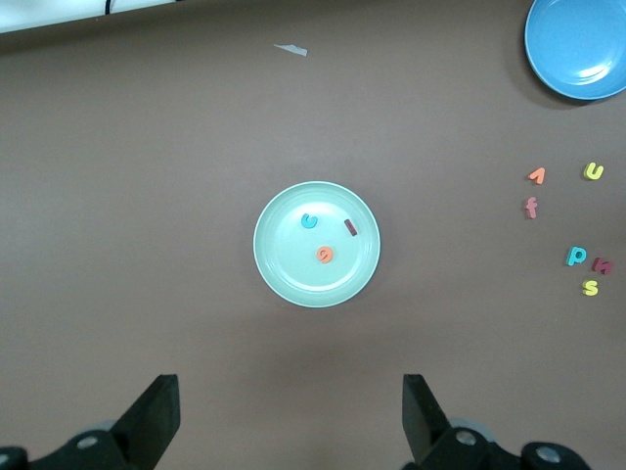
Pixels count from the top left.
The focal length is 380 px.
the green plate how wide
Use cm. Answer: 19.7 cm.
